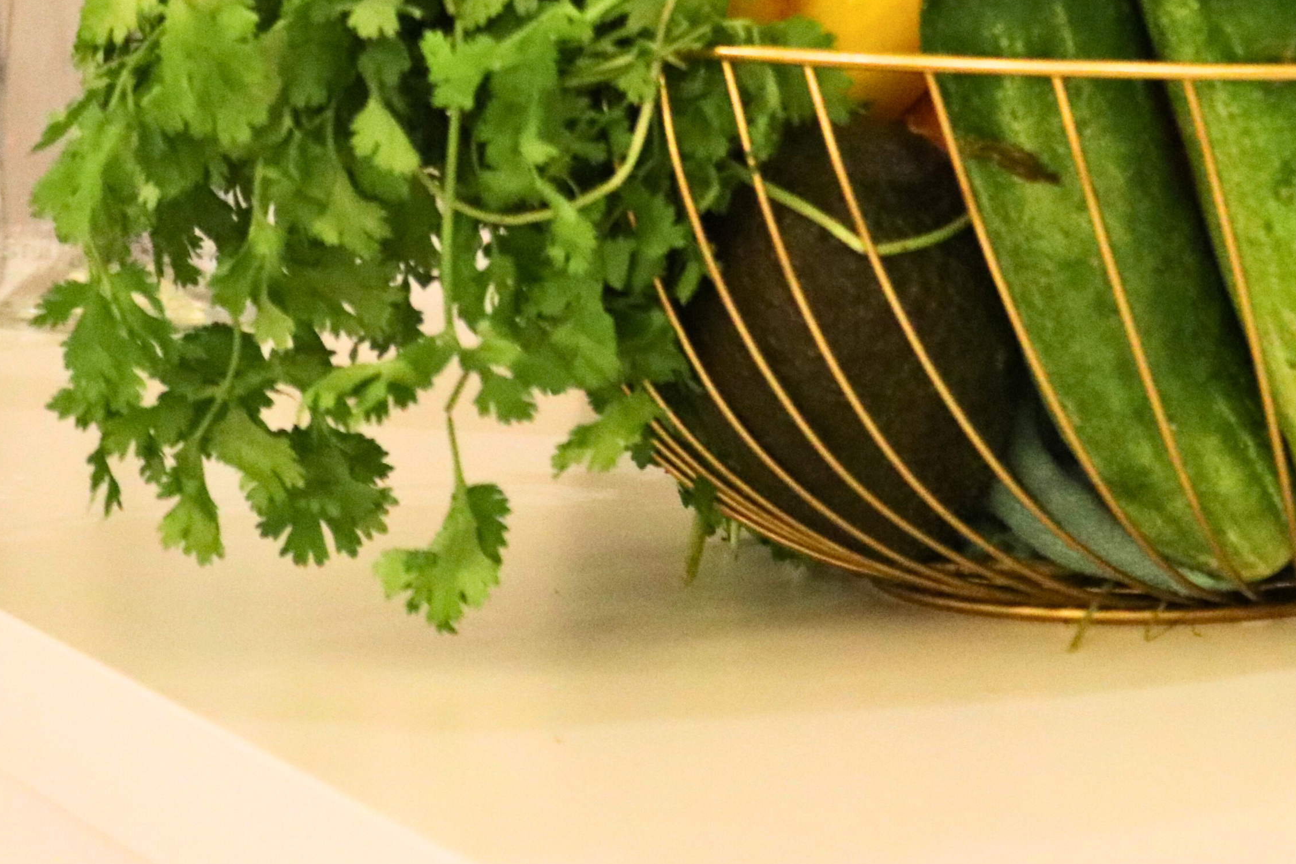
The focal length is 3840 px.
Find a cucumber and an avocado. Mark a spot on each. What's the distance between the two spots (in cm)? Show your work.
Cucumber: pixel (1283, 192), depth ≈ 84.5 cm
Avocado: pixel (853, 342), depth ≈ 86.4 cm
Gap in the image plane ≈ 10.1 cm
Depth gap = 86.4 − 84.5 = 1.9 cm
Total distance = √(gap in the image plane² + depth gap²) = √(10.1² + 1.9²) = 10.3 cm
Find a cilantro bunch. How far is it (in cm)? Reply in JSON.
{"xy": [386, 156], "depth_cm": 83.2}
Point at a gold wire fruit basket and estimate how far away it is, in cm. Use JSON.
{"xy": [1158, 588], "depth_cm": 90.4}
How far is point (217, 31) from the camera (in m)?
0.830
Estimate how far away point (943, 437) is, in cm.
87.5
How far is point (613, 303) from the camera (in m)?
0.861
